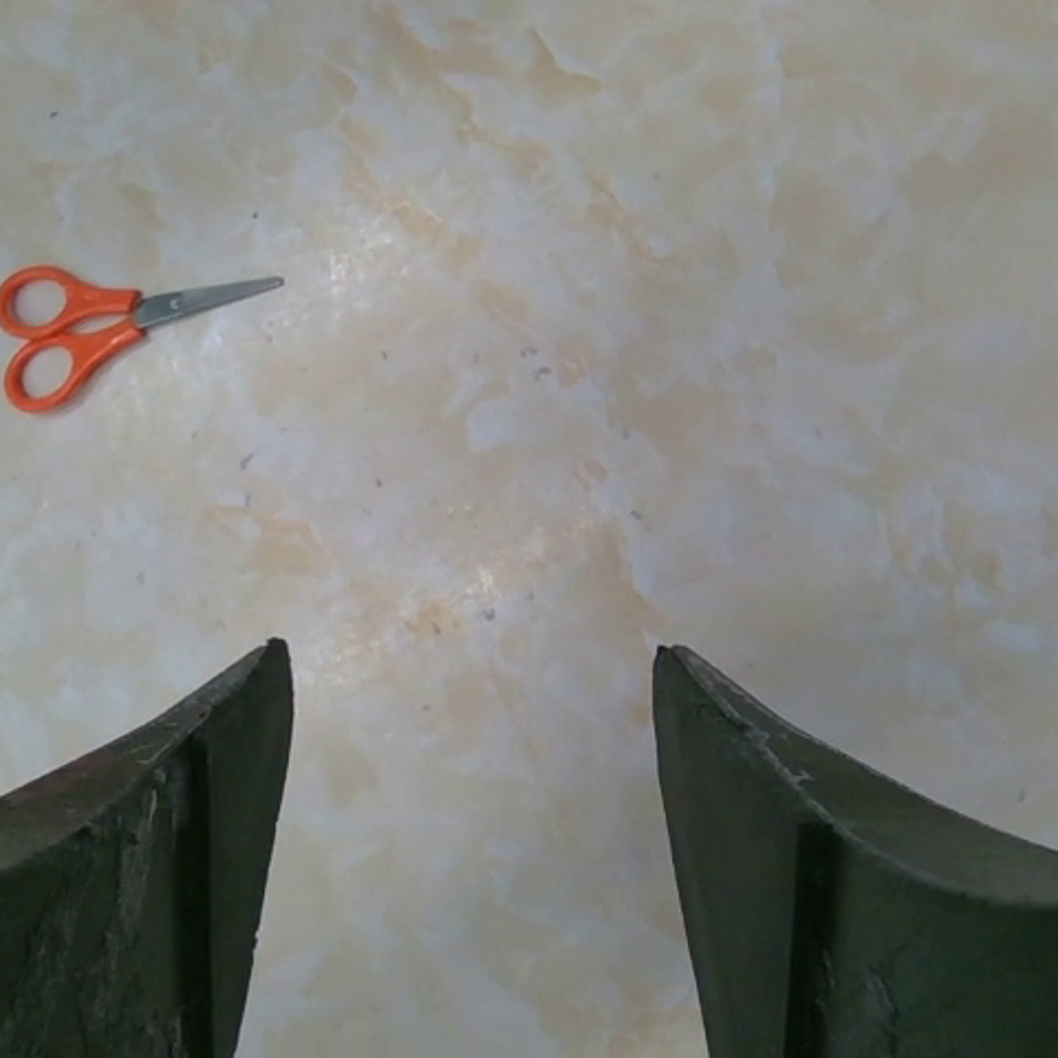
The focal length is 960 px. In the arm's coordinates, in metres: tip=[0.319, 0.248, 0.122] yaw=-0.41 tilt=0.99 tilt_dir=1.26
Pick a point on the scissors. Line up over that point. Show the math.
Scissors: pixel (89, 303)
Going straight down, the gripper lands at: (540, 659)
Gap right in the picture ≈ -0.135 m
Gap up in the picture ≈ 0.106 m
Picture right, in the arm's axes = (cos(yaw), sin(yaw)) = (cos(-0.41), sin(-0.41)) = (0.917, -0.399)
Picture up, in the arm's axes = (-sin(yaw), cos(yaw)) = (0.399, 0.917)
Move = gap right · picture right + gap up · picture up = -0.135 · (0.917, -0.399) + 0.106 · (0.399, 0.917) = (-0.082, 0.151) m
Target = tip + move = (0.319, 0.248) + (-0.082, 0.151) = (0.237, 0.399) m
Length of the move = √((-0.082)² + 0.151²) = 0.172 m
Lined up before moving (within 0.02 m)? 0.172 ≥ 0.02, so no
